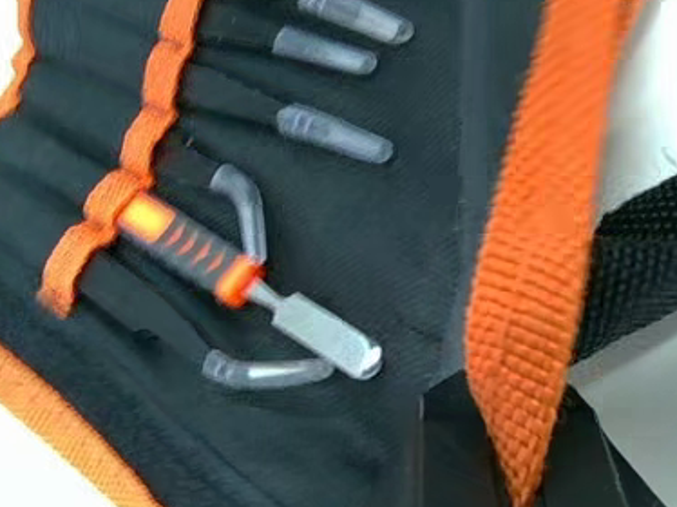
what depth is pixel (428, 20) at Answer: Somewhere near 13.1 centimetres.
Give me the depth of pixel (209, 86). Answer: Its depth is about 15.6 centimetres.
Distance, pixel (428, 20) to pixel (15, 301)? Answer: Roughly 10.9 centimetres.
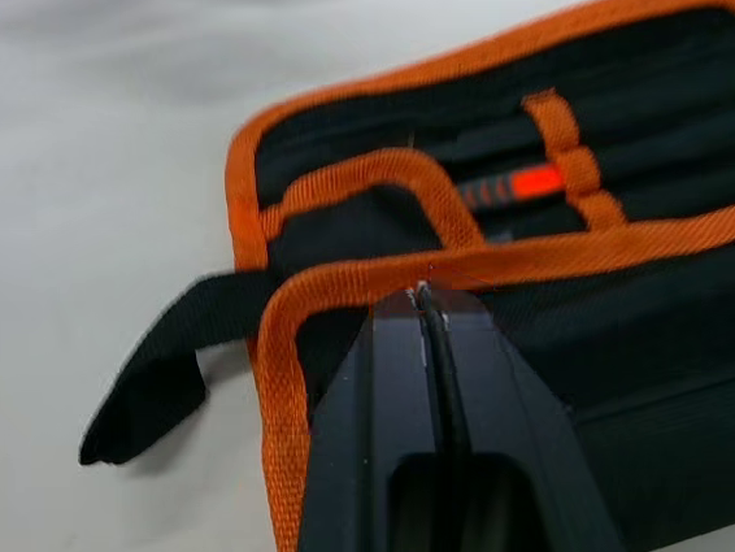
what depth is pixel (168, 44) at Answer: Somewhere near 20.0 centimetres.
Give me the depth of pixel (240, 288). Answer: Its depth is about 12.8 centimetres.
Distance, pixel (168, 44) to pixel (473, 311)? Answer: Roughly 18.3 centimetres.
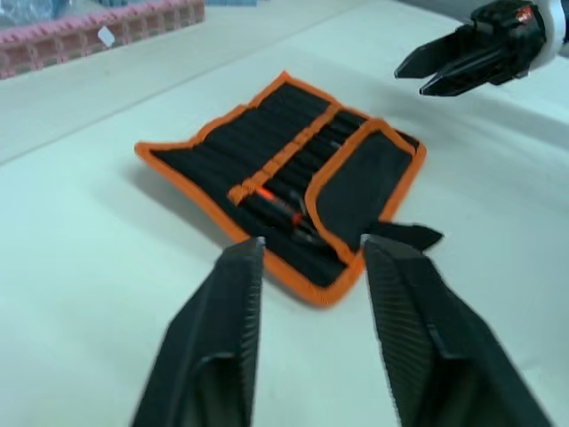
what depth is pixel (541, 198) at Answer: Somewhere near 30.7 centimetres.
Give me the depth of pixel (490, 145). Answer: Its depth is about 35.8 centimetres.
Distance, pixel (28, 63) to pixel (224, 203)? Answer: Roughly 26.0 centimetres.
